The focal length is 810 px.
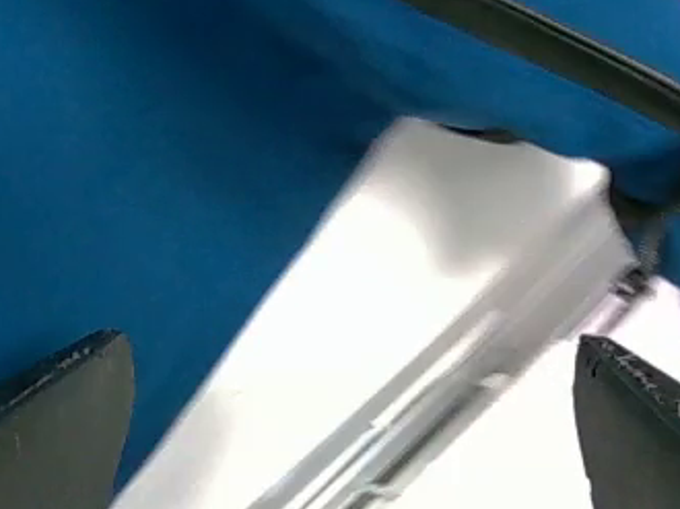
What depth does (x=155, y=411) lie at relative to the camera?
228 mm

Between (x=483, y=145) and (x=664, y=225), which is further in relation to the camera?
(x=483, y=145)

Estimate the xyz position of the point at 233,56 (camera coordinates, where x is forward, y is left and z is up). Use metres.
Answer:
(0.222, 0.029, 0.054)

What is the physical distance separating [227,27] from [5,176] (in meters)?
0.07

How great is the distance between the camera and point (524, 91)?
16.1cm

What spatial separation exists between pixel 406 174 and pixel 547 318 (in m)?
0.10

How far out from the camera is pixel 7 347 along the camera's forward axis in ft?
0.64

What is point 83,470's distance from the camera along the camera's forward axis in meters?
0.13

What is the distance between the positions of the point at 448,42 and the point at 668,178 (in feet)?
0.19

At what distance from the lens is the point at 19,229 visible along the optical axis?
0.19 meters

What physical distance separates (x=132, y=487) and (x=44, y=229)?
3.24 inches

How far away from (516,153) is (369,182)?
73 mm

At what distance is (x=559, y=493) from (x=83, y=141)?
0.27 m

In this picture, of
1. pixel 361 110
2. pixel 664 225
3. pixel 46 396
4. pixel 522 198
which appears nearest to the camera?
pixel 46 396

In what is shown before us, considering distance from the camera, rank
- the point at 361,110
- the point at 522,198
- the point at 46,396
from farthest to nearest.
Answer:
the point at 522,198 > the point at 361,110 > the point at 46,396

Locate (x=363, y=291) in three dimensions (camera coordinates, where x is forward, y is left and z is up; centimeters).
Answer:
(27.7, -0.8, -1.3)

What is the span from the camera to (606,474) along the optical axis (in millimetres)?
124

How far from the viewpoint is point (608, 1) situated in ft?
0.44

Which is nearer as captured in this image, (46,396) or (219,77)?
(46,396)

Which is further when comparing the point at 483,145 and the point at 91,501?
the point at 483,145

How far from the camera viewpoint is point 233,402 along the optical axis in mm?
251

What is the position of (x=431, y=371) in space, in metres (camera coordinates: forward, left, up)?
(0.302, -0.035, -0.044)

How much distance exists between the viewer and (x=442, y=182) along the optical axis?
290 mm
